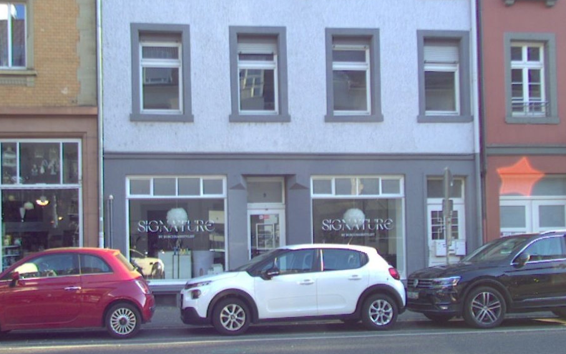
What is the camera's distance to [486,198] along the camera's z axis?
1616 centimetres

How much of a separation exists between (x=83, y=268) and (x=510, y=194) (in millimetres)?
11303

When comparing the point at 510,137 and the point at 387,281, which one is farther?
the point at 510,137

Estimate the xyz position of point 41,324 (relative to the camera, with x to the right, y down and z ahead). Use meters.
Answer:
(-3.84, 2.27, 9.39)

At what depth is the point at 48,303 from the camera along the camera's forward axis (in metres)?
9.43

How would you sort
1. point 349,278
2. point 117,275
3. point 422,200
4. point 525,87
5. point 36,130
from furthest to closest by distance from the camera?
point 525,87
point 422,200
point 36,130
point 349,278
point 117,275

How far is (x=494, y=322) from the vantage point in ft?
35.3

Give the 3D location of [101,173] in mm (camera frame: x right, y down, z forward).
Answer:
(-4134, -79, 13838)

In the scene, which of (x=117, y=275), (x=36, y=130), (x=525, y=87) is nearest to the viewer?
(x=117, y=275)

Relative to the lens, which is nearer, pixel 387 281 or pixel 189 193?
pixel 387 281

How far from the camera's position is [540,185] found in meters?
16.9

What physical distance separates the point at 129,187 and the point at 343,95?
23.9 feet

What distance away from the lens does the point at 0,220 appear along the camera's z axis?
1355 cm

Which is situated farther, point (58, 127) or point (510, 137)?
point (510, 137)

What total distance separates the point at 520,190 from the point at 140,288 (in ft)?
35.6

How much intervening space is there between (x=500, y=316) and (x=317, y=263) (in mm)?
3179

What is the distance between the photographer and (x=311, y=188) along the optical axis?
15174 millimetres

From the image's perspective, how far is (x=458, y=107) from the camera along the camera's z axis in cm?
1652

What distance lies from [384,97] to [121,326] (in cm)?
897

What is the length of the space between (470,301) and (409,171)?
544 centimetres

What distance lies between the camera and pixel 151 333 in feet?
35.0

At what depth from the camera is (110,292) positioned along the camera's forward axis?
9.71 metres

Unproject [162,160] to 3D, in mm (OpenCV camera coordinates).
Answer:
(-2806, -365, 14269)
